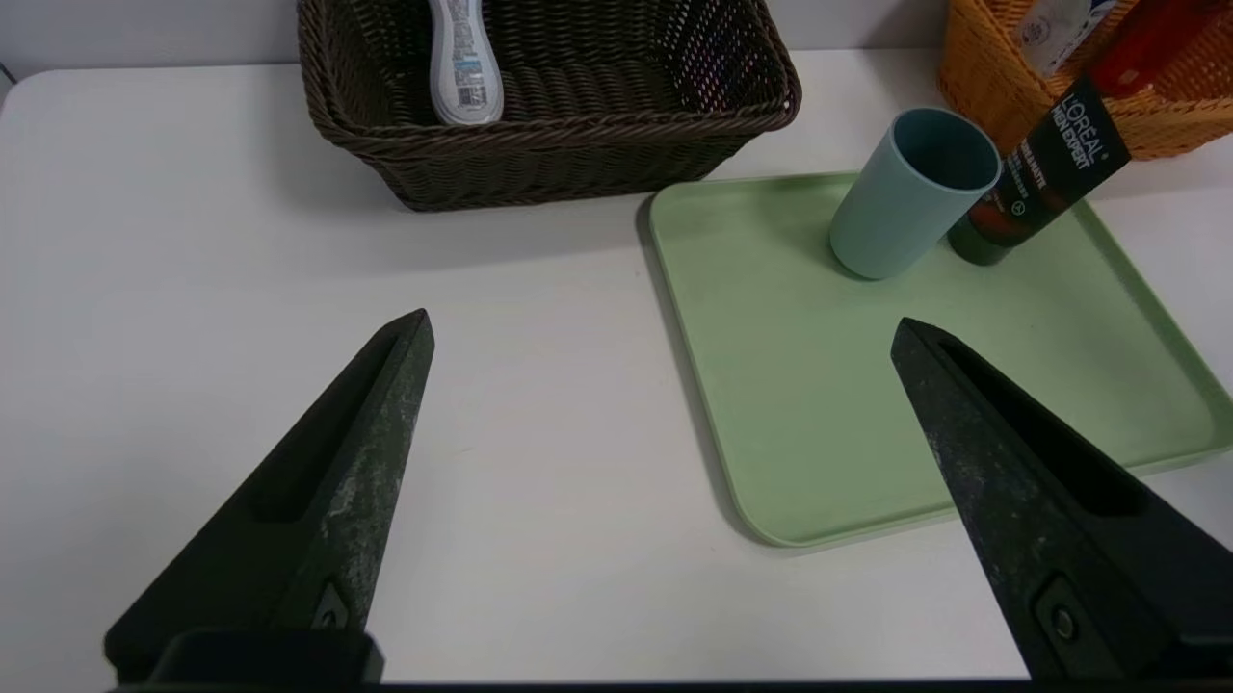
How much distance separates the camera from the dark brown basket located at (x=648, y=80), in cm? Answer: Roughly 51.7 cm.
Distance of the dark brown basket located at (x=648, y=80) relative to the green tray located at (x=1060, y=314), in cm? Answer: Estimated: 37.0 cm.
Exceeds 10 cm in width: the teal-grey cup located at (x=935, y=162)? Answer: no
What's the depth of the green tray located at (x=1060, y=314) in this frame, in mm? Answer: Roughly 465 mm.
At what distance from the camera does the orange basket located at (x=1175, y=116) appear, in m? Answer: Approximately 0.470 m.
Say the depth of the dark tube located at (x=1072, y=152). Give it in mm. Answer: Its depth is about 396 mm.
